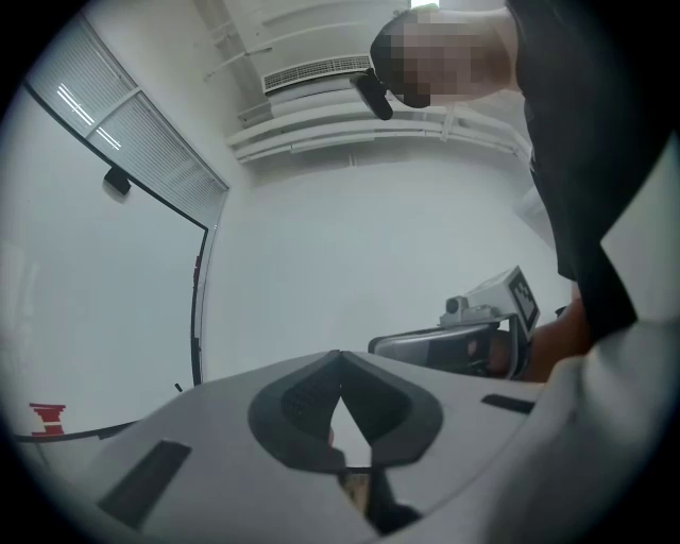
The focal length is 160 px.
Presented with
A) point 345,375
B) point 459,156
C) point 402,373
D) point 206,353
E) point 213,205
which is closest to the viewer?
point 402,373

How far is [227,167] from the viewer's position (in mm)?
1159

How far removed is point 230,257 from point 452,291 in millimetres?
1799

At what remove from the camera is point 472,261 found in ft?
3.401

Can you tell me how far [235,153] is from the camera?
121.1 cm

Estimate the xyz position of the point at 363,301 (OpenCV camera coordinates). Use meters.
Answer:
(0.167, 0.200, 1.072)

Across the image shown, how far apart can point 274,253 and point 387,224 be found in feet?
3.100

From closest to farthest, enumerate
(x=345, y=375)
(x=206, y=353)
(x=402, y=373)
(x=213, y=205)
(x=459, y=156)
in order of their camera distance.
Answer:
1. (x=402, y=373)
2. (x=345, y=375)
3. (x=206, y=353)
4. (x=213, y=205)
5. (x=459, y=156)

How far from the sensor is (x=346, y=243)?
47.47 inches

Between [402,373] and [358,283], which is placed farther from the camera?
[358,283]

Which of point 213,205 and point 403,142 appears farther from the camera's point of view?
point 403,142

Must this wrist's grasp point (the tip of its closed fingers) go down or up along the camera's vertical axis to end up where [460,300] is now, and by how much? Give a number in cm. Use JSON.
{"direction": "up", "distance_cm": 2.1}

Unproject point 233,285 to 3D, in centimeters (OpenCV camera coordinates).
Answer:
(-92.0, 11.7, 124.1)

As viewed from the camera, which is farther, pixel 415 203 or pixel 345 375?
pixel 415 203

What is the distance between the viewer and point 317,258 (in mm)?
1206

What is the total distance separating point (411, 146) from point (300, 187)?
1.348 metres

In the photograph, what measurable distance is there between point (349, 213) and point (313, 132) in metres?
0.824

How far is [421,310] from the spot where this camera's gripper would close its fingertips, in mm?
1064

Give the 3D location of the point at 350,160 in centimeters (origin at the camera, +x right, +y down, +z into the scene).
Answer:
(11.1, -115.4, 147.0)

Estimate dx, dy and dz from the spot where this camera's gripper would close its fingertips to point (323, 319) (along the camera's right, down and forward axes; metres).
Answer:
(-0.117, 0.274, 0.964)

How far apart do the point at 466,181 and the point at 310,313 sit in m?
1.937

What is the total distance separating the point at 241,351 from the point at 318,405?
138.0 cm

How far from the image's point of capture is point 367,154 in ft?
4.830

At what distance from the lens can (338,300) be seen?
3.599 ft

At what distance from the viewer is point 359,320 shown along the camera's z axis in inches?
40.95

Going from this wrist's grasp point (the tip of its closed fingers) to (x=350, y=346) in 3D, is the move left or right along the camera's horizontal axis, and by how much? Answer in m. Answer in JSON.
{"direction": "right", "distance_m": 0.062}

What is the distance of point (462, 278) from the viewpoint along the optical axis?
1014 mm
